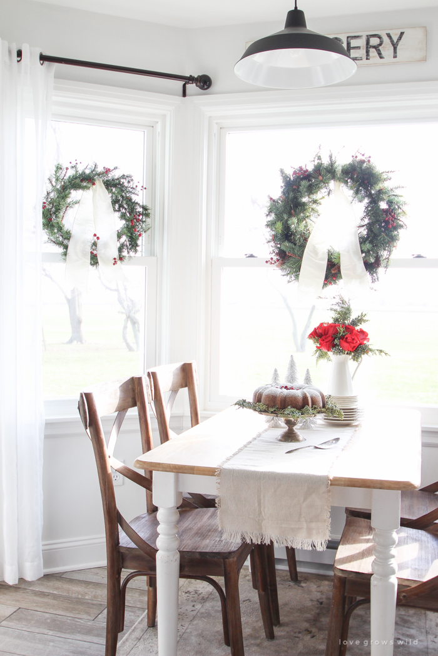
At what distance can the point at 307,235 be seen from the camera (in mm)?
2693

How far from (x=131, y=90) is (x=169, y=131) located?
0.88ft

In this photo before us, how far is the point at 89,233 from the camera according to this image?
268 centimetres

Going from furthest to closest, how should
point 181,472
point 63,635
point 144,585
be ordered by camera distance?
point 144,585
point 63,635
point 181,472

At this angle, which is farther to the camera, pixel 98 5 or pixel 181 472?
pixel 98 5

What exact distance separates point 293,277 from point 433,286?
69 centimetres

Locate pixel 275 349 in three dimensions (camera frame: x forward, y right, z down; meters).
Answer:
(2.89, 0.30, 0.11)

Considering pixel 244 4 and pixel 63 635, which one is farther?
pixel 244 4

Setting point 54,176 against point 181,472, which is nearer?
point 181,472

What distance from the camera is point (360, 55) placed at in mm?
2668

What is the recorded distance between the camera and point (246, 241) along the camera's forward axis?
2.91 m

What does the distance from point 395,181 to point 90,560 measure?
242cm

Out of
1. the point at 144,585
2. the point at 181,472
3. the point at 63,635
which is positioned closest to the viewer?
the point at 181,472

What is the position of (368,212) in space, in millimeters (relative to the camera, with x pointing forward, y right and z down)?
(2615, 714, -553)

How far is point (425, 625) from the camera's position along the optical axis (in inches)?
87.7

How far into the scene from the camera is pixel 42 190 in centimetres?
253

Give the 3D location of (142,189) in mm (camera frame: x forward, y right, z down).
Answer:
(2779, -385, -702)

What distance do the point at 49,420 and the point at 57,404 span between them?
0.13 m

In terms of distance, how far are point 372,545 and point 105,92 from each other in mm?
2339

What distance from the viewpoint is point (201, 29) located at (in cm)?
282

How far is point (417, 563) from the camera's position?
5.45 feet

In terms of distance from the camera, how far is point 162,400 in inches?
89.0

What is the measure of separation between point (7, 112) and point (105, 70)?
0.53 m
